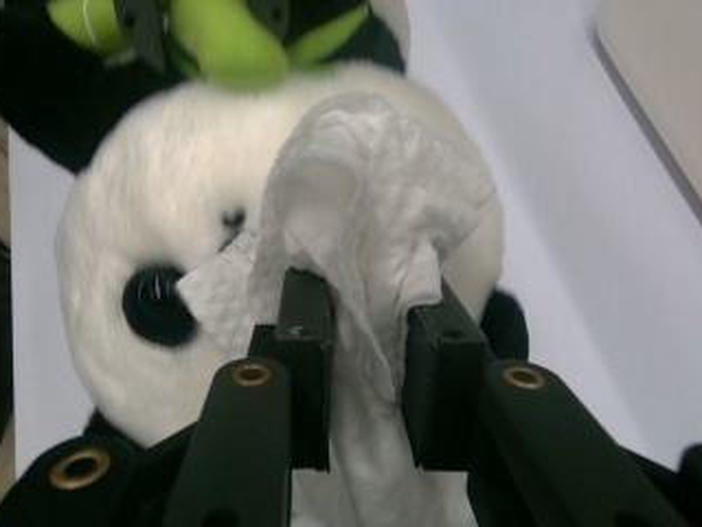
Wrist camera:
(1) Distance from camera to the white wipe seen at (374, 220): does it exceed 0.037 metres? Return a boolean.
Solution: True
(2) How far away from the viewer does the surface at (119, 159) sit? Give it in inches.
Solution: 4.6
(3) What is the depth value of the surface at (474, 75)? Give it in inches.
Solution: 11.1
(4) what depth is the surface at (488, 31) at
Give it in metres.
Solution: 0.300
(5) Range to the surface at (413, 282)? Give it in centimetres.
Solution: 8.1
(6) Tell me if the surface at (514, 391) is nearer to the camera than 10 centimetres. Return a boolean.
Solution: True
